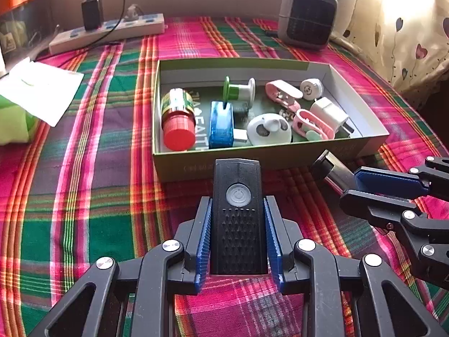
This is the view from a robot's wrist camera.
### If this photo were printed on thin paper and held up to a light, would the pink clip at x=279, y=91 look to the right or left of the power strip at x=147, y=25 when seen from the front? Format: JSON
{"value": "right"}

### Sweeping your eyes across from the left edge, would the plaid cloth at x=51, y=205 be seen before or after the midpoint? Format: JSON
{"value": "before"}

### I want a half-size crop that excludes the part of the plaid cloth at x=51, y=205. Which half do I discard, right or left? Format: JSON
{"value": "left"}

